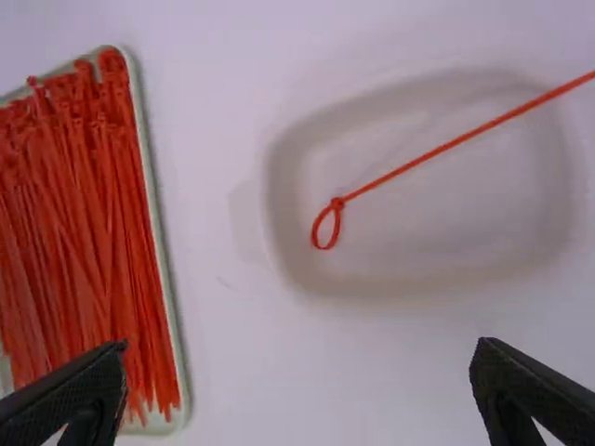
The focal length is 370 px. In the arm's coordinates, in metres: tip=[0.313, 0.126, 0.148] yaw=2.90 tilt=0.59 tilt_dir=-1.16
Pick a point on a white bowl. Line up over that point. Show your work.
White bowl: at (280, 172)
Where the gripper would land: (396, 275)
Offset right in the picture ≈ -0.091 m
Offset up in the picture ≈ 0.080 m
Picture right, in the arm's axes = (cos(yaw), sin(yaw)) = (cos(2.90), sin(2.90)) = (-0.971, 0.239)
Picture up, in the arm's axes = (-sin(yaw), cos(yaw)) = (-0.239, -0.971)
Move = offset right × picture right + offset up × picture up = -0.091 × (-0.971, 0.239) + 0.080 × (-0.239, -0.971) = (0.069, -0.099) m
Target = tip + move = (0.313, 0.126) + (0.069, -0.099) = (0.382, 0.027) m
Length of the move = √(0.069² + (-0.099)²) = 0.121 m
Lined up already (within 0.02 m)? 0.121 ≥ 0.02, so no
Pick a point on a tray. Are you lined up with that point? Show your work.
Tray: at (165, 280)
Where the gripper would land: (396, 275)
Offset right in the picture ≈ -0.203 m
Offset up in the picture ≈ -0.011 m
Picture right, in the arm's axes = (cos(yaw), sin(yaw)) = (cos(2.90), sin(2.90)) = (-0.971, 0.239)
Picture up, in the arm's axes = (-sin(yaw), cos(yaw)) = (-0.239, -0.971)
Move = offset right × picture right + offset up × picture up = -0.203 × (-0.971, 0.239) + (-0.011) × (-0.239, -0.971) = (0.200, -0.038) m
Target = tip + move = (0.313, 0.126) + (0.200, -0.038) = (0.513, 0.088) m
Length of the move = √(0.200² + (-0.038)²) = 0.204 m
Lined up (within 0.02 m)? 0.204 ≥ 0.02, so no
